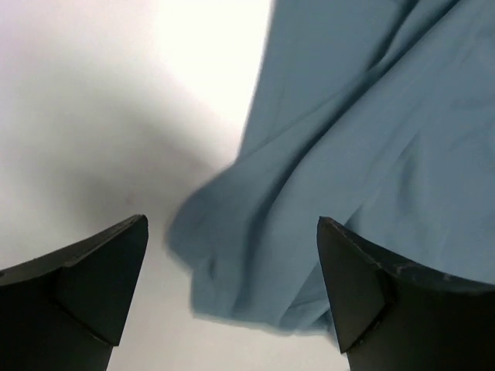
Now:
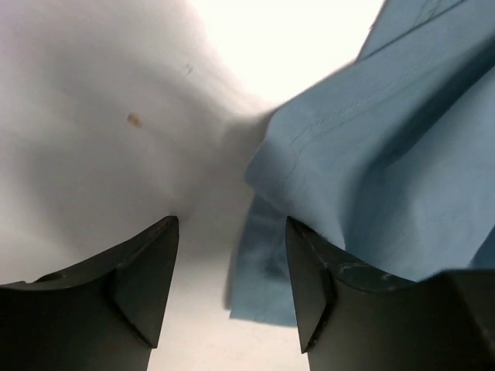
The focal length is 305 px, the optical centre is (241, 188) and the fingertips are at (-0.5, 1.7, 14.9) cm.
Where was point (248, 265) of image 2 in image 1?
[199, 273]
